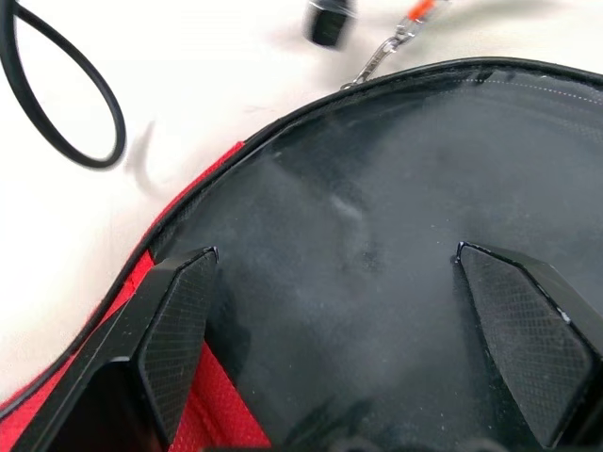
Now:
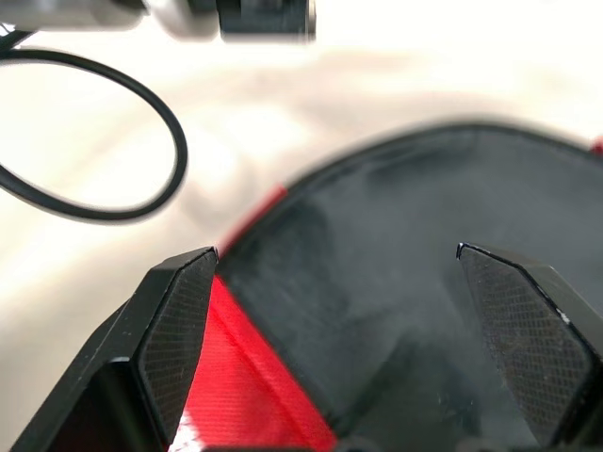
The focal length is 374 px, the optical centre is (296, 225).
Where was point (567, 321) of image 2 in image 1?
on the gripper
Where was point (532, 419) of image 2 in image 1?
on the gripper
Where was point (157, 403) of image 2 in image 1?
on the gripper
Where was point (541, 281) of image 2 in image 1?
on the gripper
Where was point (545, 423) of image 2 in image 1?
on the gripper
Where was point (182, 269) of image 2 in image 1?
on the gripper
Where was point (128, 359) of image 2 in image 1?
on the gripper
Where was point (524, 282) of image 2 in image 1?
on the gripper
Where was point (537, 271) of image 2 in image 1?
on the gripper
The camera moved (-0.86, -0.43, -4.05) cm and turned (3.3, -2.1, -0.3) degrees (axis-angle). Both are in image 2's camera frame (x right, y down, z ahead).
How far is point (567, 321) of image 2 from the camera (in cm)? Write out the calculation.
In image 1: it moves with the camera, so can't triangulate
Estimated depth ≈ 6.4 cm
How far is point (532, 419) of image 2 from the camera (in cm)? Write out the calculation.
In image 1: it moves with the camera, so can't triangulate
Estimated depth ≈ 7.2 cm
